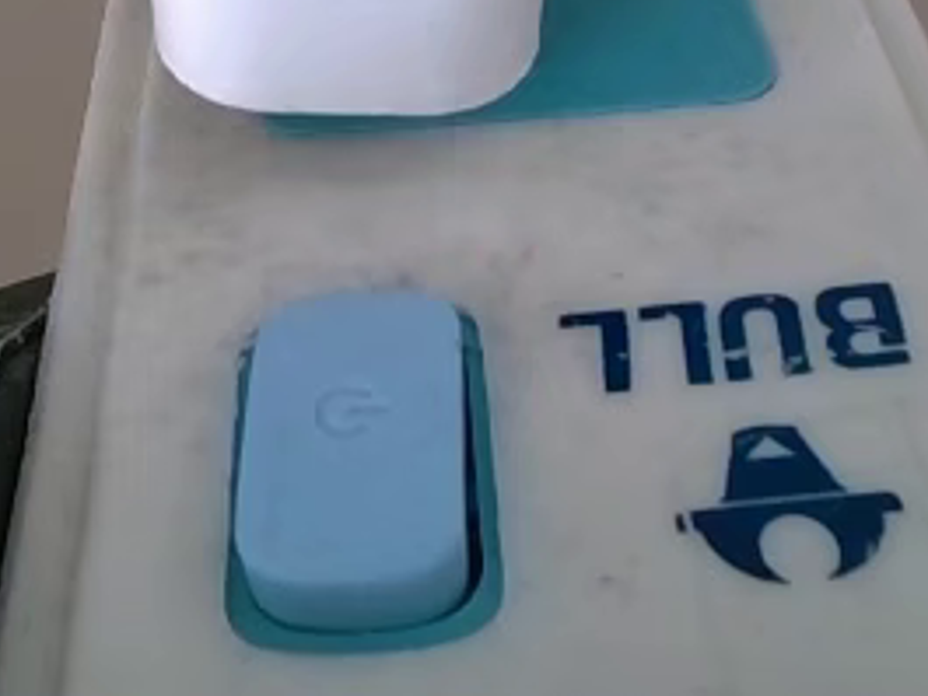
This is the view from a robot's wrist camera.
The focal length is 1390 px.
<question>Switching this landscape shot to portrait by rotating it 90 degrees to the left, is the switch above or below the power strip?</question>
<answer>Below.</answer>
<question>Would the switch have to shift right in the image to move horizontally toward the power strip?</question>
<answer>Yes.</answer>
